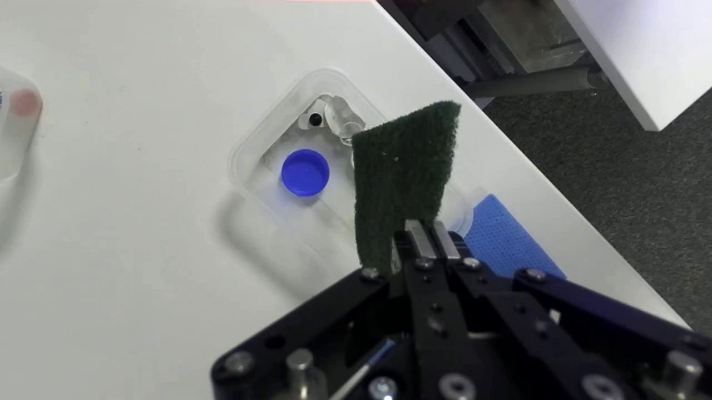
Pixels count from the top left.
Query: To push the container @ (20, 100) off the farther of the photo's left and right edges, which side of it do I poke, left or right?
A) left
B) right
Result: A
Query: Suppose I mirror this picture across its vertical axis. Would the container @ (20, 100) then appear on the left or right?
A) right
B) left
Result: A
